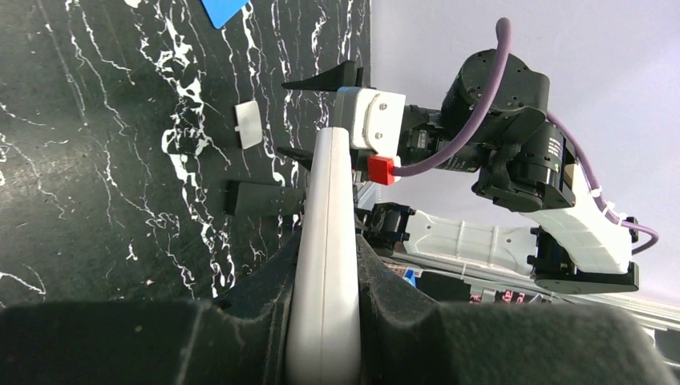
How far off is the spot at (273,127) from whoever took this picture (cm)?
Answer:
43.8
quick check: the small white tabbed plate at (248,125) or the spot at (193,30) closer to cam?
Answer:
spot at (193,30)
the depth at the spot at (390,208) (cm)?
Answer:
61.3
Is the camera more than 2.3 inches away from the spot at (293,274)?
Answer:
Yes.
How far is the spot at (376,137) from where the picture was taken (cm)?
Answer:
24.2
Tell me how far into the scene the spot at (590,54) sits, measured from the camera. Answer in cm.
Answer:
61.7
